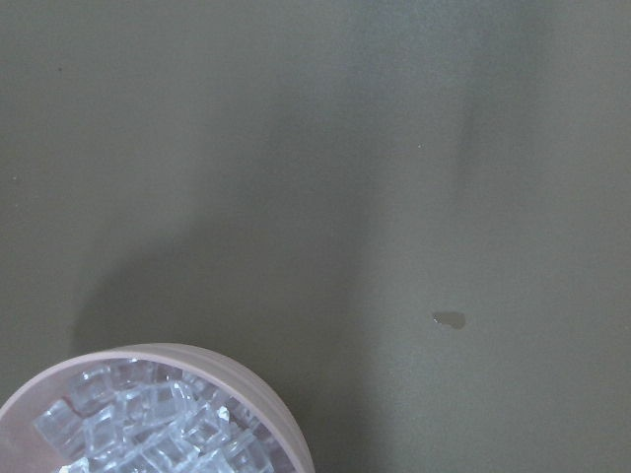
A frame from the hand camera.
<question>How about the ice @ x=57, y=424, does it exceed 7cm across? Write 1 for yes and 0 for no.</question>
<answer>0</answer>
